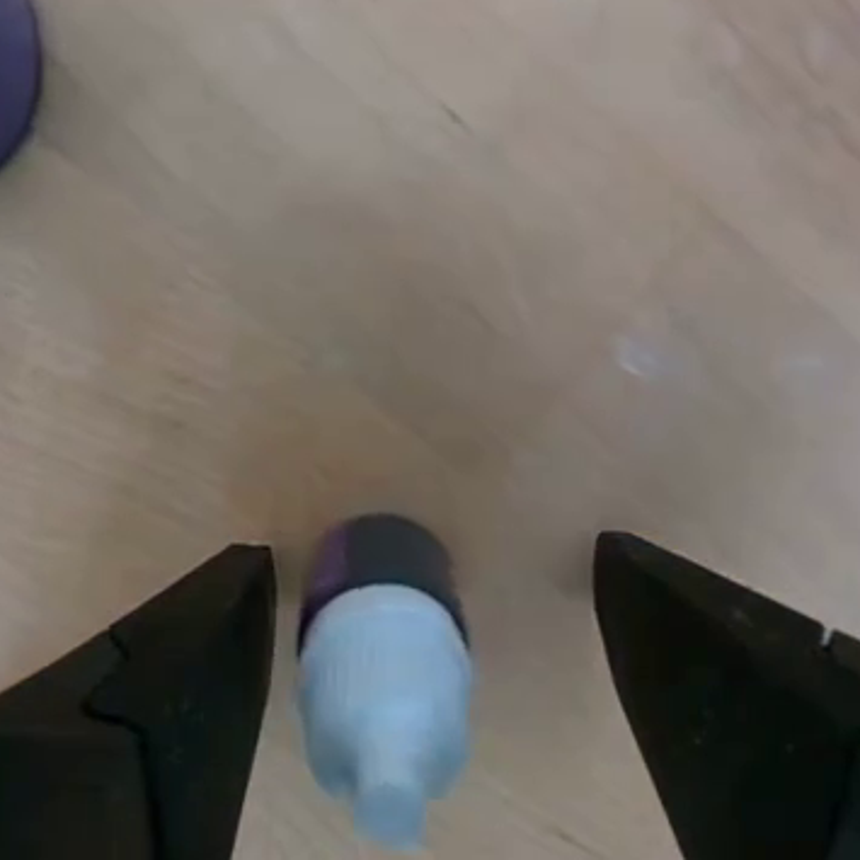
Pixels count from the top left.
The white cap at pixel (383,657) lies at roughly 77 millimeters from the camera.
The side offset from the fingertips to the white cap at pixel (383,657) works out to 8 millimeters to the left.
